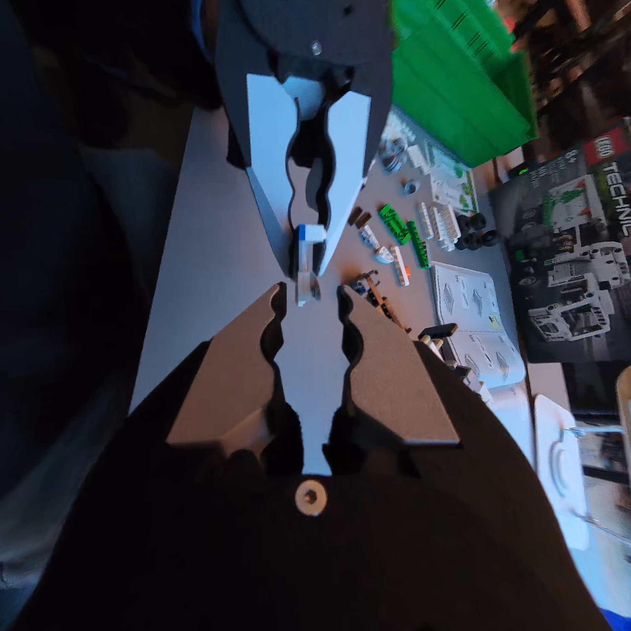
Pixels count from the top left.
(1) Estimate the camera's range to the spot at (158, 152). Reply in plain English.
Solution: Estimated at 92 centimetres.
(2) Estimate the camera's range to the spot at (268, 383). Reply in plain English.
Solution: Estimated at 8 centimetres.
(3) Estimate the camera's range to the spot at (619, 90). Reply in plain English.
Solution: Estimated at 112 centimetres.
